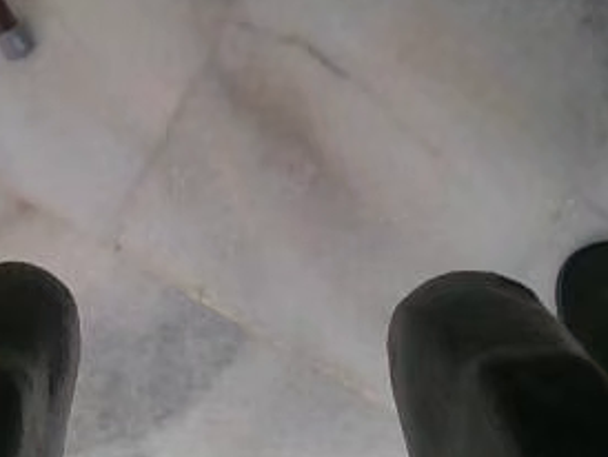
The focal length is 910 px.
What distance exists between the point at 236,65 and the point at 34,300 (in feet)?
1.956

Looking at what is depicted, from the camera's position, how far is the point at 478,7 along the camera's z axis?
64.3 centimetres

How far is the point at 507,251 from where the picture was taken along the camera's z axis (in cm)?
63.8

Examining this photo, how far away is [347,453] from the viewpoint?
0.652 m

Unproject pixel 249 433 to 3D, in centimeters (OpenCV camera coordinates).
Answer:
(-4.1, 15.1, 66.7)

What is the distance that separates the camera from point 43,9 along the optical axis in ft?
2.315

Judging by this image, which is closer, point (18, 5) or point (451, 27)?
point (451, 27)

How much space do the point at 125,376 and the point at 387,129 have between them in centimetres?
26.7

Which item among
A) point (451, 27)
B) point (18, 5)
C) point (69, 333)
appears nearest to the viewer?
point (69, 333)

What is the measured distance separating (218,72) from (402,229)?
0.176 meters

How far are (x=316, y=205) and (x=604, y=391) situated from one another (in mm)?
583

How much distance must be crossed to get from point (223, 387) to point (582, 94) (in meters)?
0.316

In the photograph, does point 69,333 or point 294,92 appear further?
point 294,92

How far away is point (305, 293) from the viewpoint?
66.0 centimetres

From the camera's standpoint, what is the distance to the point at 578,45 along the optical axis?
2.071 feet

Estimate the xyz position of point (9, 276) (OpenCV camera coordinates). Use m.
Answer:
(-0.031, 0.005, 0.094)

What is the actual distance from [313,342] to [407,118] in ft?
0.554

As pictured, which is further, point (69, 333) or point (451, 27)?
point (451, 27)

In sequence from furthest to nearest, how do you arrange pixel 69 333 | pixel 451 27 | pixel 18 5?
pixel 18 5 > pixel 451 27 > pixel 69 333

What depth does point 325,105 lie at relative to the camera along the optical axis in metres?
0.660

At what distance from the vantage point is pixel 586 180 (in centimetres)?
63.0

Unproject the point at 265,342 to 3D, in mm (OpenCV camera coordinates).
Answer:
(-29, 83, 665)

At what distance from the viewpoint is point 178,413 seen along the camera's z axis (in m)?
0.678
